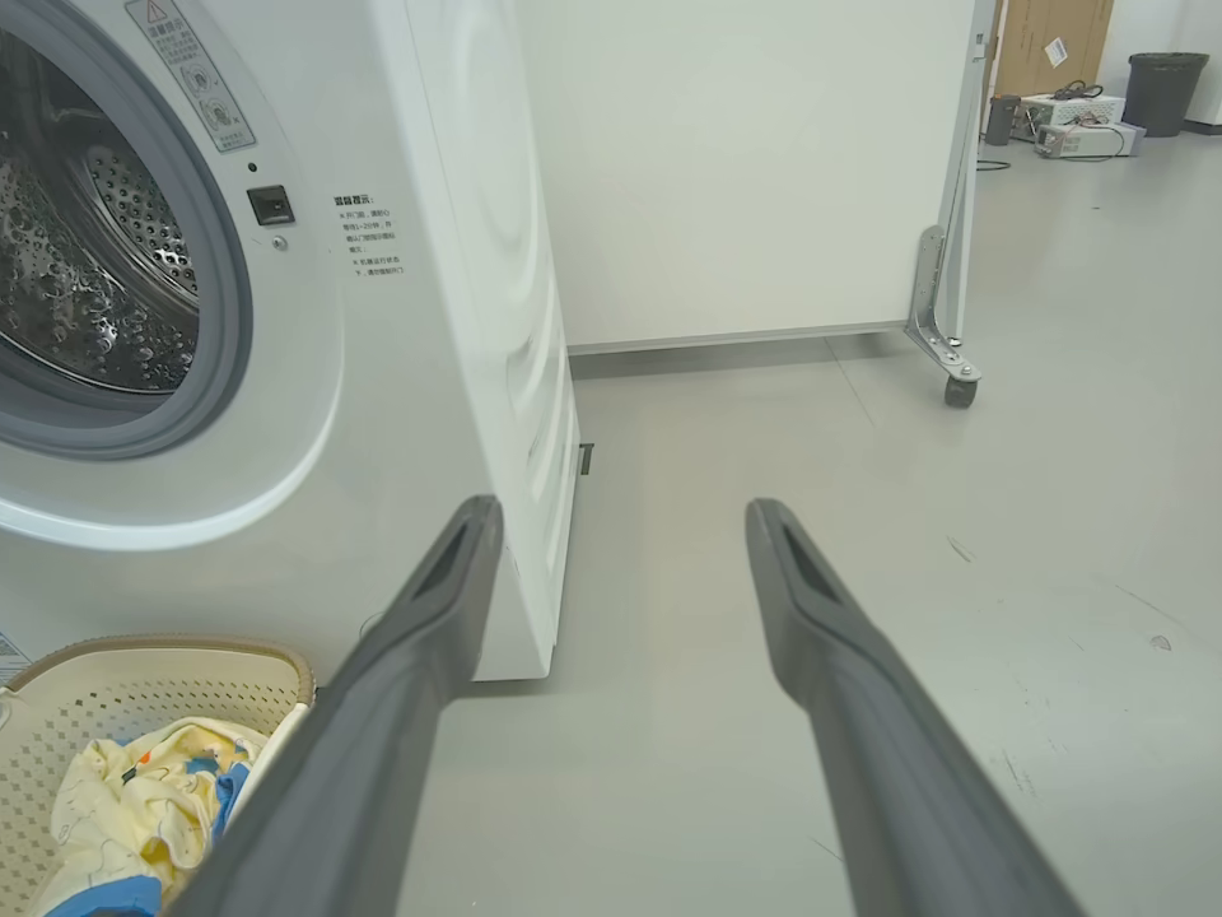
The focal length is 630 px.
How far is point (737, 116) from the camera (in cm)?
87.4
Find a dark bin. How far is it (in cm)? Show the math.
Location: (1152, 91)
Opposite edges: (1159, 136), (1169, 53)
Size in pixels = sqrt((1169 - 1159)**2 + (136 - 53)**2) = 84 px
Real size ~ 29.0 cm
Depth = focal length * real size / size in pixels = 630 * 29.0 / 84 = 217.5 cm
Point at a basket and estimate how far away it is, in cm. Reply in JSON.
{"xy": [103, 688], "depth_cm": 54.9}
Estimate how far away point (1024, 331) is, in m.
1.172
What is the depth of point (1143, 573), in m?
0.669
